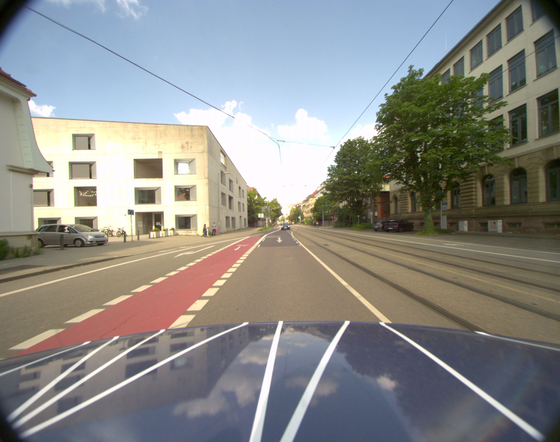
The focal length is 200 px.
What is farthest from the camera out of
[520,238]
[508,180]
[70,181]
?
[70,181]

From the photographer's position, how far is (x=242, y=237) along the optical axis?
919 inches

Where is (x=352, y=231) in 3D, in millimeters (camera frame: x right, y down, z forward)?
(10119, 1231, 27803)

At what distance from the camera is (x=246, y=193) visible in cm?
5163

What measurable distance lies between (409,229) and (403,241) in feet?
39.7

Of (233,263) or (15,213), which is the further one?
(15,213)

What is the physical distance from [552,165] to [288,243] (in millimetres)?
20996

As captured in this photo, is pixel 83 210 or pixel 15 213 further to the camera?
pixel 83 210

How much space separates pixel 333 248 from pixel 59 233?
58.9ft

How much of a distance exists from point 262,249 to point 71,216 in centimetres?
2735

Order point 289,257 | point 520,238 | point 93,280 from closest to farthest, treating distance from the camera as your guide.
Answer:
1. point 93,280
2. point 289,257
3. point 520,238

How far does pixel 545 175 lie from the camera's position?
1457 cm

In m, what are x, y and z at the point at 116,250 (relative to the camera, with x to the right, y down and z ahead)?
(-10.56, 1.77, 12.60)

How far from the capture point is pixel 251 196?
2231 inches

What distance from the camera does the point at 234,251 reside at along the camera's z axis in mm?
11650

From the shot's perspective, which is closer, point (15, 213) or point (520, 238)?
point (15, 213)

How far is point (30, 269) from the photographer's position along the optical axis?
303 inches

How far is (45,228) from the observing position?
1318cm

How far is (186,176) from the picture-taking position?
79.1ft

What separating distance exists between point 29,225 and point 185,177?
1548cm

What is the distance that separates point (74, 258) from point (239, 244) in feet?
29.2

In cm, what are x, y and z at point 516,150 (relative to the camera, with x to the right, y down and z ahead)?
(1912, -586, 1595)

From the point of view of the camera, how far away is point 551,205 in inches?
551
